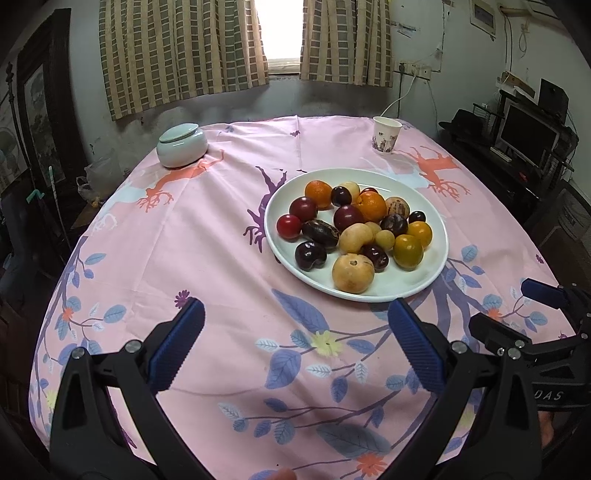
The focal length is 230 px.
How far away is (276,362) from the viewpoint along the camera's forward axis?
0.630 ft

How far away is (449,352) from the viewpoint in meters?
0.062

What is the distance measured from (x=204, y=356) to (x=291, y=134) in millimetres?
557

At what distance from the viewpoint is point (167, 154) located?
46.1 centimetres

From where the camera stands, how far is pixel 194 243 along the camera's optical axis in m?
0.306

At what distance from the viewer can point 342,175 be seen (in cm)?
38.0

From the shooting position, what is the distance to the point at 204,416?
0.483ft

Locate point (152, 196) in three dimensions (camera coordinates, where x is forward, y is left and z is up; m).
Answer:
(0.404, 0.299, 0.078)

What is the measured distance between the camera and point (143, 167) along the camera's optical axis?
1.651 ft

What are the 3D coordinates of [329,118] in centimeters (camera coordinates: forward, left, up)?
(67.0, -11.1, 37.8)

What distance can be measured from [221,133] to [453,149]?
1.221 m

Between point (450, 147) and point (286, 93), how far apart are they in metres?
0.985

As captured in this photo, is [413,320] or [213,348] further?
[213,348]

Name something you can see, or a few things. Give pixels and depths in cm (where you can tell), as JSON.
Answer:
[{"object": "paper cup", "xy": [386, 135], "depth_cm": 45.9}, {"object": "monitor", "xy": [526, 136]}, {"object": "pink floral tablecloth", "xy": [207, 236], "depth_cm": 31.5}, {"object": "lidded ceramic jar", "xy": [182, 145], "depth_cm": 46.1}]

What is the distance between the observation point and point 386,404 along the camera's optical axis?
0.152 metres

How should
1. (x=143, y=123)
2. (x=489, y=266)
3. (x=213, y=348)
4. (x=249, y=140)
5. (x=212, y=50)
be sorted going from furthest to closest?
(x=143, y=123) → (x=212, y=50) → (x=249, y=140) → (x=489, y=266) → (x=213, y=348)

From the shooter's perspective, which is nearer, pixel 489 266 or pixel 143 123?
pixel 489 266

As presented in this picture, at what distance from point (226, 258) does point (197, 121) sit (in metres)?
1.094
